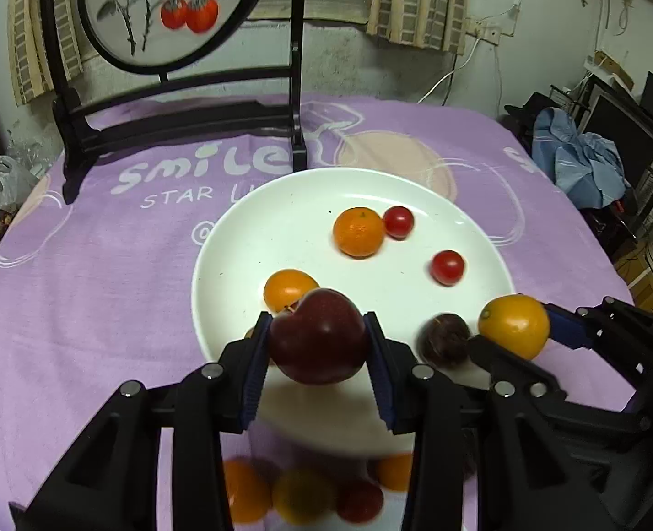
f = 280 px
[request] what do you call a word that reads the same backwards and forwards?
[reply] a palindrome
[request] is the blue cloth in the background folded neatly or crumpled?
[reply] crumpled up
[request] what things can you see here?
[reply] there's a white plate with small red, orange and dark round fruits, a purple cloth with writing on it, a black frame, a crumpled blue cloth and black gripper jaws.
[request] Looking at this photo, what's the depth of the surface at <480, 221>? Don't use digits.
[reply] twenty-nine centimetres
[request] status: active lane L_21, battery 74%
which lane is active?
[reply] the active lane is L_21.
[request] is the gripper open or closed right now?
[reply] the gripper is partly open, with its black jaws on either side of a dark red fruit.
